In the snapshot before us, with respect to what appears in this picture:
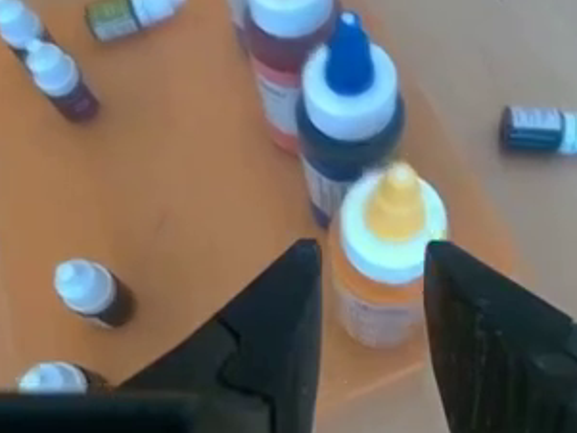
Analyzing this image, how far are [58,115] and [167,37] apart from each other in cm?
6.5

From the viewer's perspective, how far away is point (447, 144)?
272mm

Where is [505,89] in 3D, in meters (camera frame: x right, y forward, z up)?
(0.100, 0.279, 0.059)

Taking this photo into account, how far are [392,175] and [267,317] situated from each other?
0.270 ft

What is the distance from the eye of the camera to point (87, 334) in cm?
25.6

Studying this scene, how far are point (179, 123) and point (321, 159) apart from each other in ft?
0.366

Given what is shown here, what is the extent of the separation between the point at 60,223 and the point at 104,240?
0.074 ft

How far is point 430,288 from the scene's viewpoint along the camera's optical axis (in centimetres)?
10.0

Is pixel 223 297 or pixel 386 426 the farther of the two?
pixel 223 297

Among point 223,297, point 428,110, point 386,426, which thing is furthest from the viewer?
point 428,110

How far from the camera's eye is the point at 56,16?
1.045 ft

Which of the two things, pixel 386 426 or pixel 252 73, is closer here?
pixel 386 426

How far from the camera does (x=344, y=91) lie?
6.92 inches

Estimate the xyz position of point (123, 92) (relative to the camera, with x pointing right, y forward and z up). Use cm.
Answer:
(-7.8, 29.7, 5.9)

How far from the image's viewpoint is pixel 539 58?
11.15 inches

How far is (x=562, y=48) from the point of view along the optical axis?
284 mm

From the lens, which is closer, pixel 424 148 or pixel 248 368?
pixel 248 368

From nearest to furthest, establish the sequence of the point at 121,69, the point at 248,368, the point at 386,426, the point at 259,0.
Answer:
the point at 248,368
the point at 259,0
the point at 386,426
the point at 121,69

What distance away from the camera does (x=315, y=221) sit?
26.4 cm

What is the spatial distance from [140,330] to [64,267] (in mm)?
46

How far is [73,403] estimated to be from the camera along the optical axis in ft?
0.120

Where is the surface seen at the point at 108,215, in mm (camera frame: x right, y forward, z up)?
(-78, 274, 1)

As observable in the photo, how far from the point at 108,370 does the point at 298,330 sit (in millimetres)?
195
